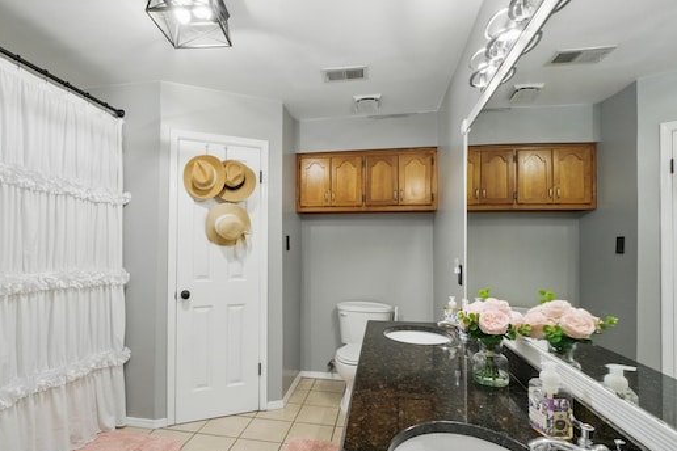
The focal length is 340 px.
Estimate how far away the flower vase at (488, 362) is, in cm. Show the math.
Endpoints: (485, 343), (485, 386)
Actual size: about 14.7 cm
Size in the image = 386 - 343 = 43 px
Depth = focal length * actual size / size in the image = 340 * 14.7 / 43 = 116.2 cm
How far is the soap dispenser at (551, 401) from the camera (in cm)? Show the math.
Endpoints: (550, 361), (550, 437)
Actual size: about 18.3 cm
Size in the image = 437 - 361 = 76 px
Depth = focal length * actual size / size in the image = 340 * 18.3 / 76 = 81.9 cm
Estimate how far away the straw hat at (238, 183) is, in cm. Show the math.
Endpoints: (236, 160), (236, 203)
Actual size: about 32.2 cm
Size in the image = 203 - 160 = 43 px
Depth = focal length * actual size / size in the image = 340 * 32.2 / 43 = 254.6 cm
